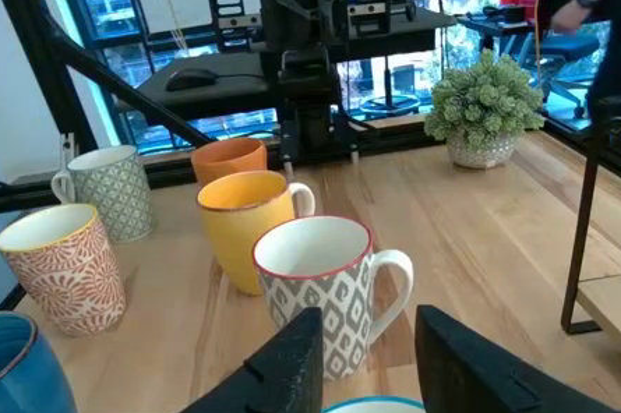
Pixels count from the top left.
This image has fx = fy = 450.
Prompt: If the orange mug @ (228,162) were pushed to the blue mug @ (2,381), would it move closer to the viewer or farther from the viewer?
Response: closer

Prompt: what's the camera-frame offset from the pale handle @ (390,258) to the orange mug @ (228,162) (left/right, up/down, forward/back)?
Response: left by 155 mm, up by 103 mm, forward by 201 mm

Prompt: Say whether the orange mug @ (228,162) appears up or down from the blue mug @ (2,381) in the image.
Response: up

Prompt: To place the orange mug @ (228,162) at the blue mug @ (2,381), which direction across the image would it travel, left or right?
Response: left

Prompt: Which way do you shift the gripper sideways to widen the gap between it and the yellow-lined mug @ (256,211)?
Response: right

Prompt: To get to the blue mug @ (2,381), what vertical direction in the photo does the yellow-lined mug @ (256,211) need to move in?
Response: down

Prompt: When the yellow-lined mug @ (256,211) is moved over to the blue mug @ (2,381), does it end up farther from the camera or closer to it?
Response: closer

